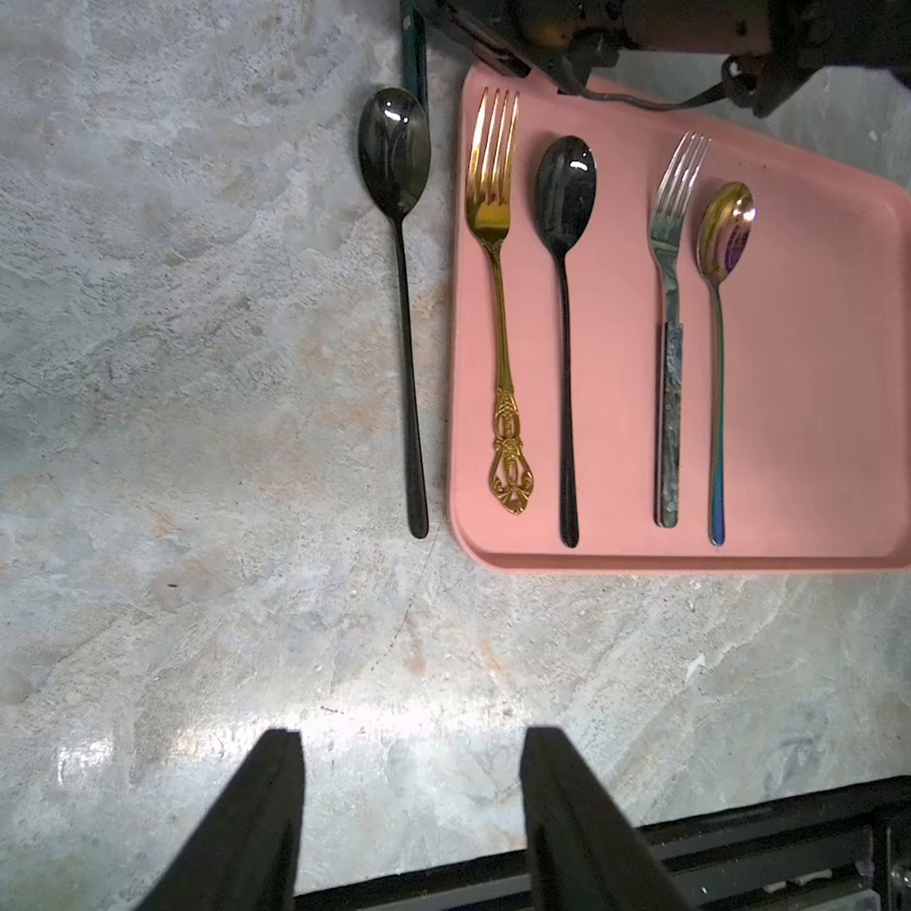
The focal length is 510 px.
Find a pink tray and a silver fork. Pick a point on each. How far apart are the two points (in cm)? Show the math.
Pink tray: at (824, 289), depth: about 36.9 cm
Silver fork: at (676, 187), depth: about 32.7 cm
Gap across the image: about 13.8 cm
Depth gap = 36.9 - 32.7 = 4.2 cm
Straight-line distance = sqrt(gap across the image^2 + depth gap^2) = sqrt(13.8^2 + 4.2^2) = 14.4 cm
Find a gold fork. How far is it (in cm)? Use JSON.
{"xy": [494, 137], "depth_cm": 28.7}
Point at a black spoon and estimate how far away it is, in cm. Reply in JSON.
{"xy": [393, 140], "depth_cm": 25.8}
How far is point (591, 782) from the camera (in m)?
0.078
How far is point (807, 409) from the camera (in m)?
0.357
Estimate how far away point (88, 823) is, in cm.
21.6
